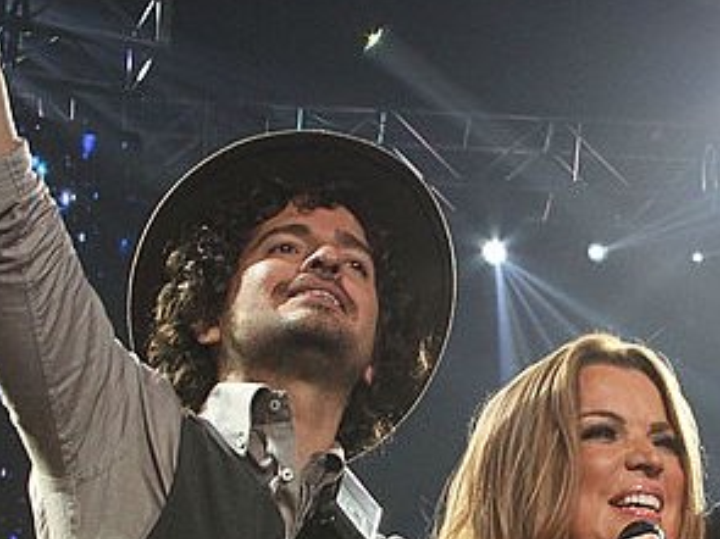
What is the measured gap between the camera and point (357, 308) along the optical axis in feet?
8.15

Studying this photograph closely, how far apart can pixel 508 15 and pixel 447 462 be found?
9.97 ft

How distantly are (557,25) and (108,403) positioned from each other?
6441 mm

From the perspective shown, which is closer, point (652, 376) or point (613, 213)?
point (652, 376)

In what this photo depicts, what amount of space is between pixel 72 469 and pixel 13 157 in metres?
0.36

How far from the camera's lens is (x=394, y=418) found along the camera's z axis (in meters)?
2.74

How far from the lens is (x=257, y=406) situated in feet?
7.35

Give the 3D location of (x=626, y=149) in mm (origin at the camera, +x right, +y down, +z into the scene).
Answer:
(1381, -624, 9241)

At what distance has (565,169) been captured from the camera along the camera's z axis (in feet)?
30.3

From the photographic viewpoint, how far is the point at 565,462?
272cm

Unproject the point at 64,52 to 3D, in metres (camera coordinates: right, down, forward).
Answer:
(-1.40, -1.04, 8.92)

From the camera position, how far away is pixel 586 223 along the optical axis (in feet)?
32.2

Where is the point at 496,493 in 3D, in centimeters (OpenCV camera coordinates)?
(21, 35, 274)

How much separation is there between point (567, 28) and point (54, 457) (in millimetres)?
6526

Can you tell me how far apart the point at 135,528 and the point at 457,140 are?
7296 mm

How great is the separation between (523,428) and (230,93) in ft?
20.5

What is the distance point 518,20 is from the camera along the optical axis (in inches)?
327

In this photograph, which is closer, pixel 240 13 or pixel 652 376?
pixel 652 376

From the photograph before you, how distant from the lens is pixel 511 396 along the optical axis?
2.86 metres

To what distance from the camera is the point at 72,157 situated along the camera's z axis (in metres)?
8.88
